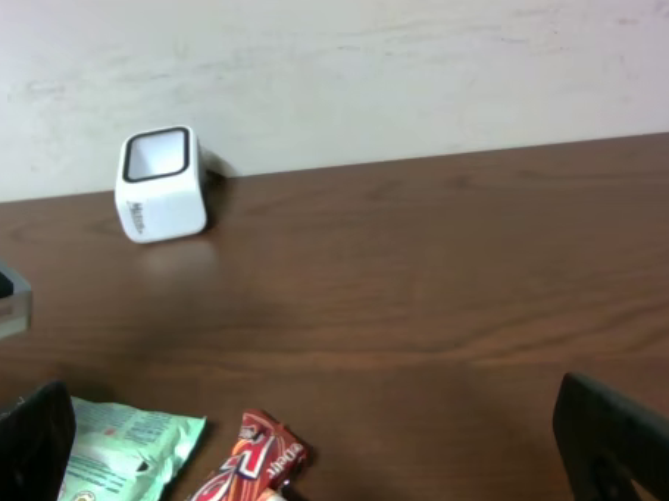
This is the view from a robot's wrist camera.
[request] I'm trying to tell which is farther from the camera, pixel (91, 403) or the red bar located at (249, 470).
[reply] Pixel (91, 403)
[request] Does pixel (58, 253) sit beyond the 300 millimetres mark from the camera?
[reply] Yes
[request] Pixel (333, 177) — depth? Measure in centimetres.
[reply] About 57.3 centimetres
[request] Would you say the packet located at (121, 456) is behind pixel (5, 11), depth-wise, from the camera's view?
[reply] No
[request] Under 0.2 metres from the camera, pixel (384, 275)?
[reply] No
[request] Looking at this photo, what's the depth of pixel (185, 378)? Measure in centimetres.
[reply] About 32.7 centimetres
